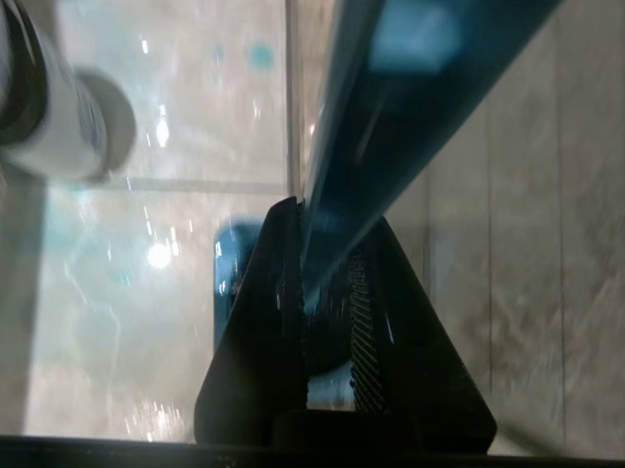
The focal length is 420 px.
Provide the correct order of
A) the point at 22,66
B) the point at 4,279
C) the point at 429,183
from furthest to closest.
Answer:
the point at 429,183 > the point at 4,279 > the point at 22,66

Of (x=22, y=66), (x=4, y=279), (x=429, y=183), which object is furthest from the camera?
(x=429, y=183)

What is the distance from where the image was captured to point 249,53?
0.38 m

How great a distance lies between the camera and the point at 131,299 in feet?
1.13

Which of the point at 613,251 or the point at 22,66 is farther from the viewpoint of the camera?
the point at 613,251

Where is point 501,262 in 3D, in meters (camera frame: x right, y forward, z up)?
(0.190, 0.436, -0.028)

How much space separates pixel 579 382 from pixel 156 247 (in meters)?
0.44

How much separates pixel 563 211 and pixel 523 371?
17.1 centimetres

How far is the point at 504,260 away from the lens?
0.44m

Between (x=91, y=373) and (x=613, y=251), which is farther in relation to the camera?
(x=613, y=251)

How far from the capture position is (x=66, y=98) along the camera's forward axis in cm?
26.3

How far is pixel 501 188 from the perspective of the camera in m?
0.44

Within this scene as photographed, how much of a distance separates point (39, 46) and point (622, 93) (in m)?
0.55

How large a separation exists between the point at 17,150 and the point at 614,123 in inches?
22.12

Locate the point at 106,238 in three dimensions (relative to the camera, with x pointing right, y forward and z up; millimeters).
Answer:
(-176, 343, -4)

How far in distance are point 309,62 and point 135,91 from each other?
0.16 meters

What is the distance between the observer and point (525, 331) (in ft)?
1.43

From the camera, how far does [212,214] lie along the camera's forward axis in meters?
0.36

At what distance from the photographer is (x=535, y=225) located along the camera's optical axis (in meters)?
0.45

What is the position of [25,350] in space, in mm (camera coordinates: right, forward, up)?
(-238, 326, -96)

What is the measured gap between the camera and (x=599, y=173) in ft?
1.52

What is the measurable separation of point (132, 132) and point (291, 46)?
16.5 cm

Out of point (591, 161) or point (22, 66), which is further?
point (591, 161)
